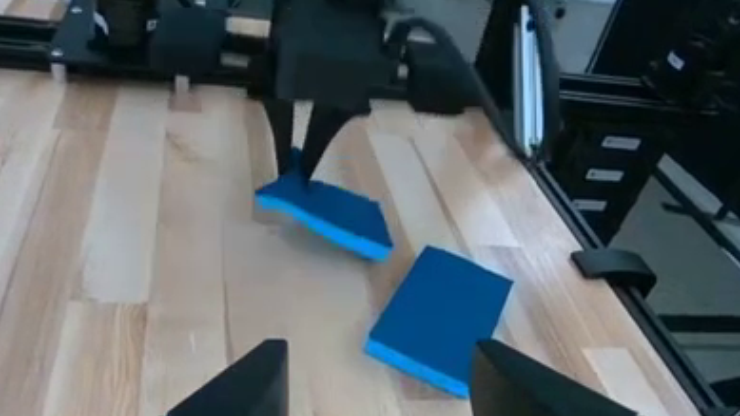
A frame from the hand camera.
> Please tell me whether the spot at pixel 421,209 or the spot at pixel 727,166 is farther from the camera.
The spot at pixel 727,166
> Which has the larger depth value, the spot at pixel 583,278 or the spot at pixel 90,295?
The spot at pixel 583,278
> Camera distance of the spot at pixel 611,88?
721 mm
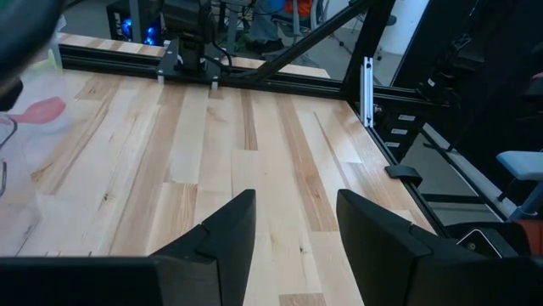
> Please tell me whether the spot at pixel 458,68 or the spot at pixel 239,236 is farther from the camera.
The spot at pixel 458,68
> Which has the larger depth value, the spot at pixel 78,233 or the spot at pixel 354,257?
The spot at pixel 78,233
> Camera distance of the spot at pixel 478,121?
2013 mm
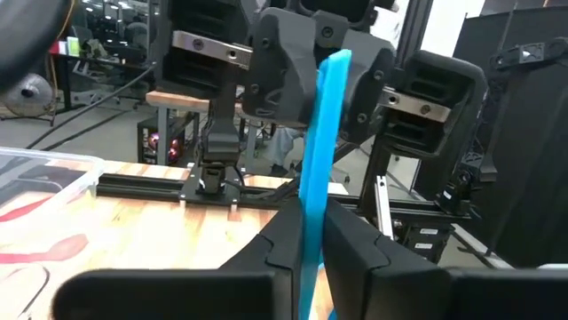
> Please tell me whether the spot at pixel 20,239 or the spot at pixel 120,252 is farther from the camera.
The spot at pixel 120,252
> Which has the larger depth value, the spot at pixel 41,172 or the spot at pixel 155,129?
The spot at pixel 155,129
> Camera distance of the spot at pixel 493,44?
2134 mm
